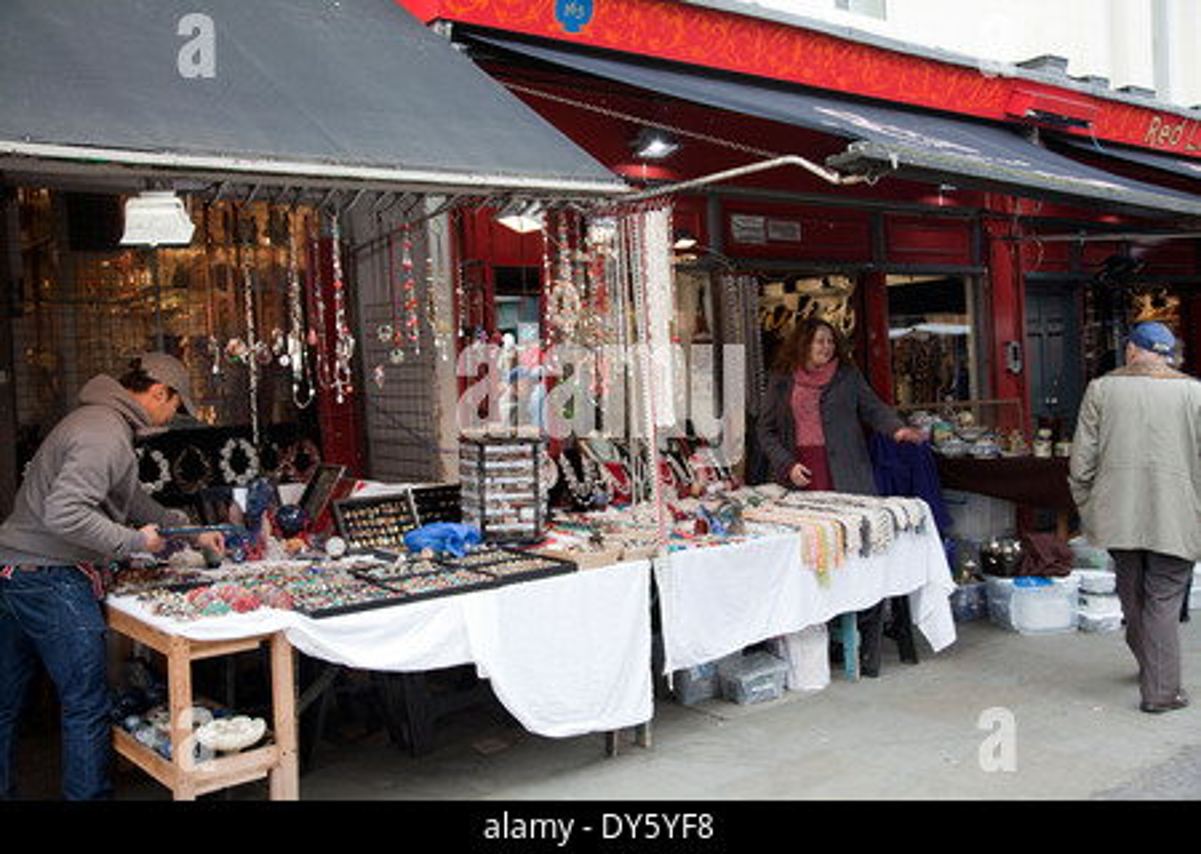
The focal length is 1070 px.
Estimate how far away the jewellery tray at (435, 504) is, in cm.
496.1
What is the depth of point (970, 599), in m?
6.73
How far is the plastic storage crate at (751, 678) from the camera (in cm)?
518.0
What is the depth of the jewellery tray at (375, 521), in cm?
469.5
